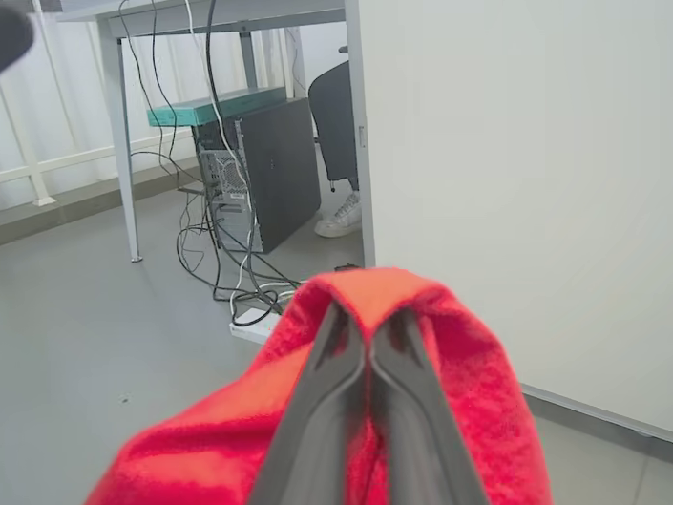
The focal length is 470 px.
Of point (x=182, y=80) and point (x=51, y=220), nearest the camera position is point (x=51, y=220).
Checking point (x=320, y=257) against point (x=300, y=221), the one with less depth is point (x=320, y=257).
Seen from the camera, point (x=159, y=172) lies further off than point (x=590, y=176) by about 2.0 metres.
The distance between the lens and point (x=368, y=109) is 0.8 metres.
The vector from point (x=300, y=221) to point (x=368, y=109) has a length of 1.1 metres.
